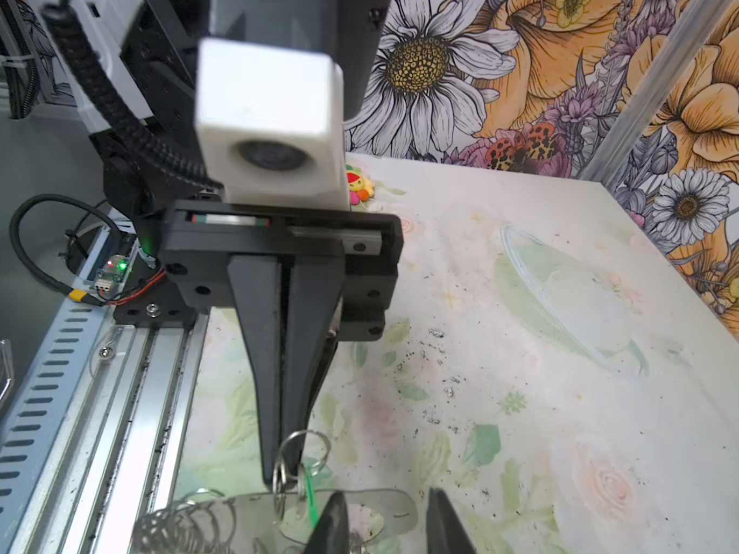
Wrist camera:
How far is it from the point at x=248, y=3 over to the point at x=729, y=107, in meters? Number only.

0.802

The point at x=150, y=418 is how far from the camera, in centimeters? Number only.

30.7

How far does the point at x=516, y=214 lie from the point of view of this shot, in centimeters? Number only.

61.2

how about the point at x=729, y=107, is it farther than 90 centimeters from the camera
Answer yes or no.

No.

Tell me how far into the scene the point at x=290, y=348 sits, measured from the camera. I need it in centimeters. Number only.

13.7

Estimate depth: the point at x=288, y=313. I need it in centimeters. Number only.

14.6

